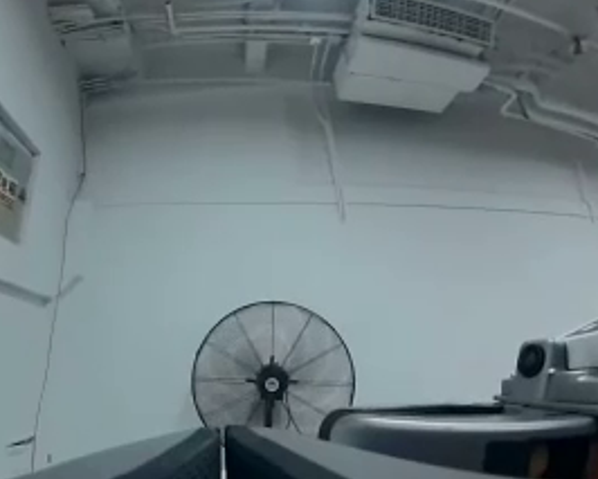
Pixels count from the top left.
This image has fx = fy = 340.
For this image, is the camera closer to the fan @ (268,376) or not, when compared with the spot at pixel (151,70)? yes
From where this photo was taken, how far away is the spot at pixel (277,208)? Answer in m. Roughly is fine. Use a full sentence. The depth at the spot at pixel (277,208) is 2.1 m.
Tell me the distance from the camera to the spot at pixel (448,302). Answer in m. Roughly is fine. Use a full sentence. The spot at pixel (448,302) appears at a camera distance of 2.1 m.
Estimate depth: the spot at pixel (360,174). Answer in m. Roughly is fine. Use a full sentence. The depth of the spot at pixel (360,174) is 2.3 m.
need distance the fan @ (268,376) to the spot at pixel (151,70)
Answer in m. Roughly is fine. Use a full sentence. Between the fan @ (268,376) and the spot at pixel (151,70), the distance is 2.1 m.
